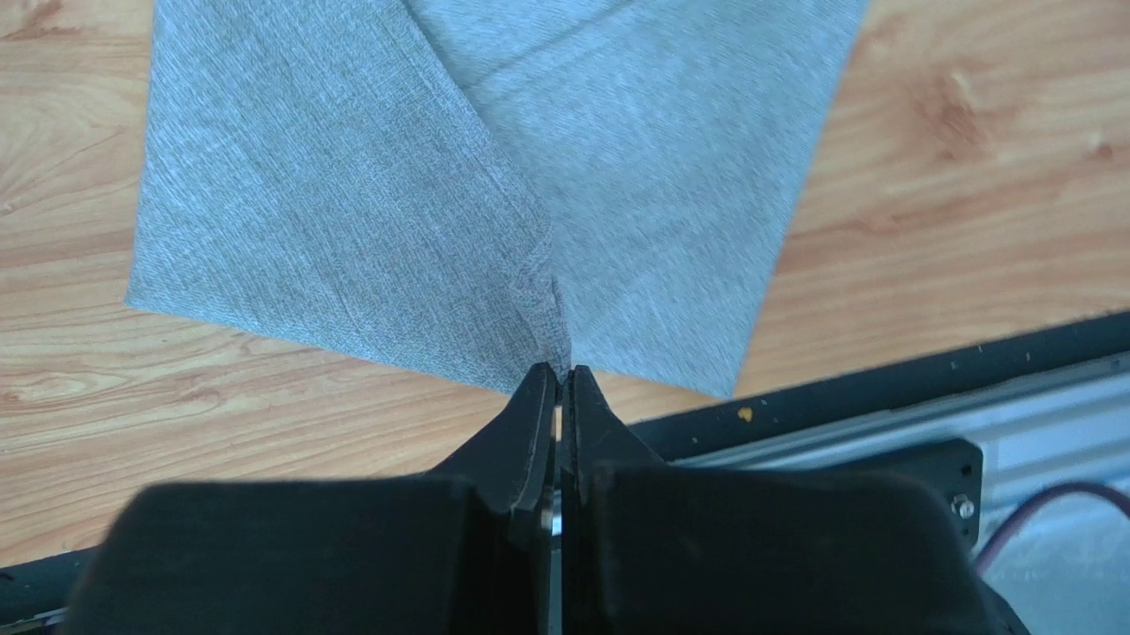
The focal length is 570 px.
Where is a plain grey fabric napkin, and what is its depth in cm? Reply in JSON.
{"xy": [421, 201], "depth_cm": 22.4}
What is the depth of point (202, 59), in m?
0.20
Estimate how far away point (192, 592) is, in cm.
3.0
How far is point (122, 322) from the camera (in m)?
0.23
